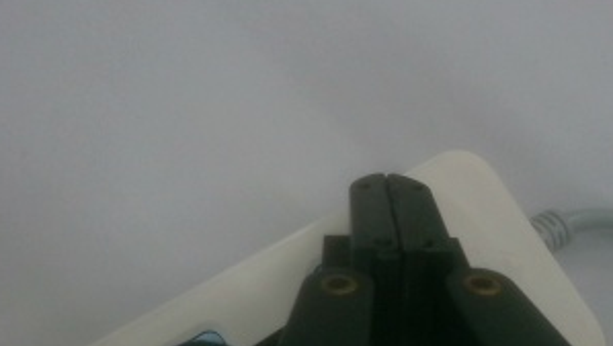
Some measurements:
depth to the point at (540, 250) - 11.5 centimeters
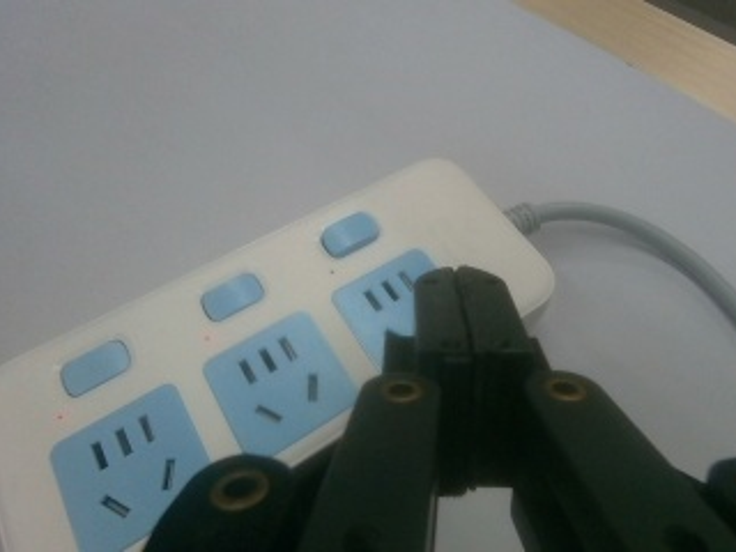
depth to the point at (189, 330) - 15.5 centimeters
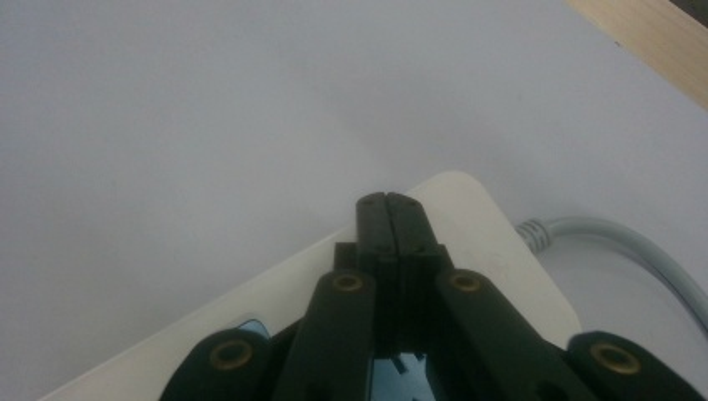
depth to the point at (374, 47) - 17.4 centimeters
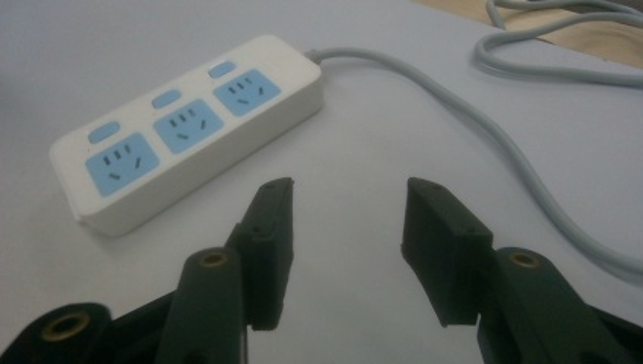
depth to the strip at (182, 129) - 19.8 centimeters
